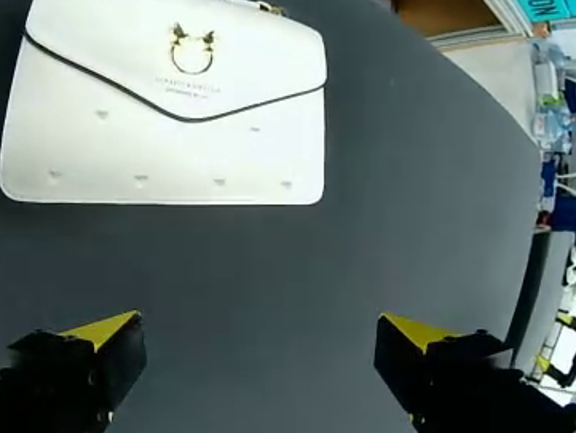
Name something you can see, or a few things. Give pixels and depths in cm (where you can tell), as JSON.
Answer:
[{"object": "bag", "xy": [166, 111], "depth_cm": 16.3}, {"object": "small gold ring clasp", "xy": [184, 40]}]

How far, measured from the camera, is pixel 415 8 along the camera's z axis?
114.4 centimetres

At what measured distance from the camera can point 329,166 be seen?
0.31m

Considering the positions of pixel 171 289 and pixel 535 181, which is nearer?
pixel 171 289

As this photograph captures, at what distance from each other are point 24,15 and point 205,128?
16.2 cm

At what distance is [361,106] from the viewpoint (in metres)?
0.33

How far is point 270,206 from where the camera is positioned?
0.929 ft

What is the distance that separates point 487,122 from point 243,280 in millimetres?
507

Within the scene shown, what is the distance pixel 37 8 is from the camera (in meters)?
0.11

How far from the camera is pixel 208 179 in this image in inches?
7.26

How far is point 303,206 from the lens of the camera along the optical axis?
30.4 cm

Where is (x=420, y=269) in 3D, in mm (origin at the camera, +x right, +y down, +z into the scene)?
(182, 72, 435)

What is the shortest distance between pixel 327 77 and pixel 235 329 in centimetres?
24.5

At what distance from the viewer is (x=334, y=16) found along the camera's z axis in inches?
11.50

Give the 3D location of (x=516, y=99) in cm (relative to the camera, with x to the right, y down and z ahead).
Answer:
(244.0, -118.0, 281.7)

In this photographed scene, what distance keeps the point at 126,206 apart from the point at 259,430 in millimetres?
282

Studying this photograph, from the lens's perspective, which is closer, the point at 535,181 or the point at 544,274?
the point at 535,181

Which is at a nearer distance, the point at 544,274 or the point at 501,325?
the point at 501,325
